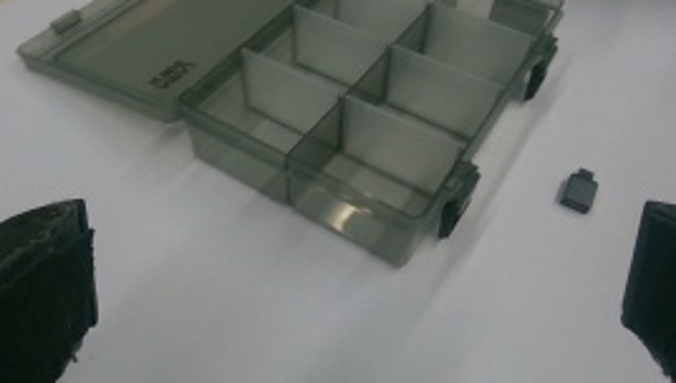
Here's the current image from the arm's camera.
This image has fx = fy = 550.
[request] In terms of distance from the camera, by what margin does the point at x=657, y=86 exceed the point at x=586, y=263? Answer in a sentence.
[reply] The front-to-back separation from the point at x=586, y=263 back to the point at x=657, y=86 is 8.2 centimeters.
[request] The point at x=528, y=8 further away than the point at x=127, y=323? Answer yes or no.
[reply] yes
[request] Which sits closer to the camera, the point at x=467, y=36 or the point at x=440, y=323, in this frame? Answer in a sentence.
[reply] Measured from the camera, the closer of the point at x=467, y=36 and the point at x=440, y=323 is the point at x=440, y=323.
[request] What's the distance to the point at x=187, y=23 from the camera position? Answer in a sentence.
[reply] The point at x=187, y=23 sits 34.8 centimeters from the camera.
